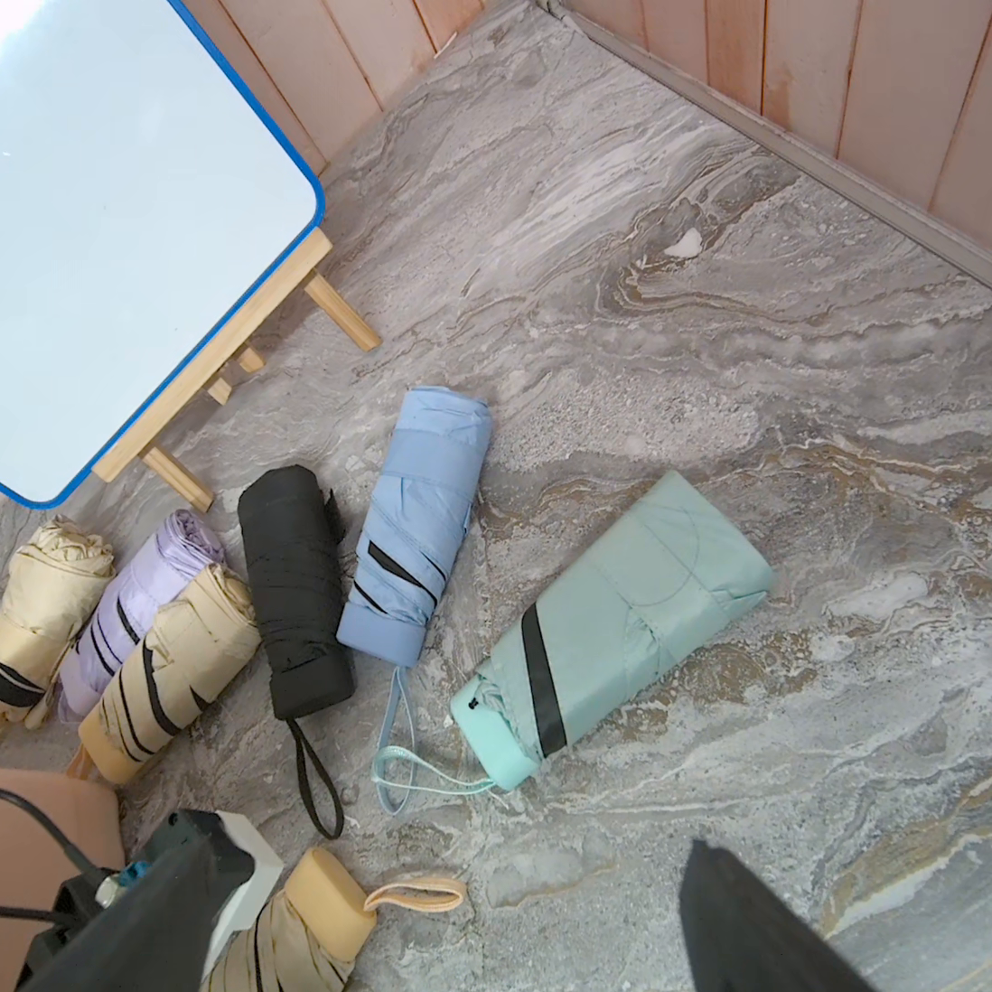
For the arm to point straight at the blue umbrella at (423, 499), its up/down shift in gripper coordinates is 5 centimetres down.
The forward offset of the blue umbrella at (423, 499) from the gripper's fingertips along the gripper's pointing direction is 27 centimetres.
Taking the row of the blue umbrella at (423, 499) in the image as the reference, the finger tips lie below it.
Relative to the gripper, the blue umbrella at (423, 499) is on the left.
